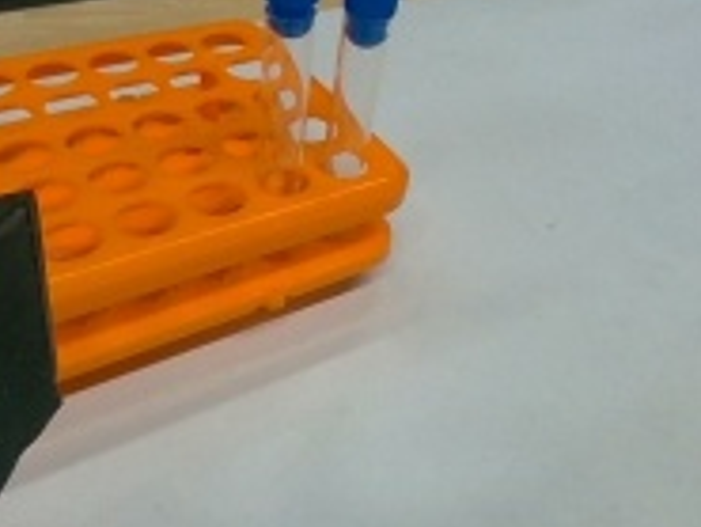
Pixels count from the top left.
> Compute the depth of the spot at (532, 259) in camera coordinates.
A: 4 inches B: 13 inches C: 6 inches D: 9 inches
B: 13 inches
> Of the spot at (28, 346) and the spot at (505, 278), which lies nearer to the camera?
A: the spot at (505, 278) B: the spot at (28, 346)
B: the spot at (28, 346)
> how far the spot at (505, 278) from the spot at (28, 384)
A: 16 inches B: 10 inches C: 28 inches
B: 10 inches
> Where along the depth axis is the spot at (513, 517), counting from the camera?
A: 2 inches B: 9 inches C: 3 inches D: 6 inches
B: 9 inches
> What distance separates the spot at (28, 384) from the camera?
A: 3 inches B: 2 inches
A: 3 inches
> Depth of the spot at (672, 123) from the viewer?
A: 8 inches B: 16 inches
B: 16 inches
